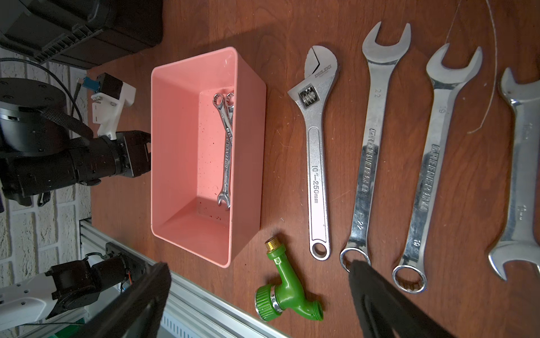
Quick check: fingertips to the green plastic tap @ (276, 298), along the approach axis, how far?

Around 8.9 centimetres

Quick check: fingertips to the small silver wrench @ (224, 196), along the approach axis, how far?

Around 20.0 centimetres

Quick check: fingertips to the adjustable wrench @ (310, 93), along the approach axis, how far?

Around 18.0 centimetres

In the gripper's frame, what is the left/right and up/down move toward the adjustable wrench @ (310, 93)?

Right: 5.5 centimetres and up: 6.0 centimetres

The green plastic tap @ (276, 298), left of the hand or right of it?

Right

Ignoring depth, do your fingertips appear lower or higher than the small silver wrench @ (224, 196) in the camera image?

Lower

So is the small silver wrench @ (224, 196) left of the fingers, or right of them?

Left

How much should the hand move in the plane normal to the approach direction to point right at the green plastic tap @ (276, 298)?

Right: 1.7 centimetres and down: 16.8 centimetres

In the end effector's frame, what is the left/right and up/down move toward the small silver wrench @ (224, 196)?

Left: 6.8 centimetres and down: 9.5 centimetres

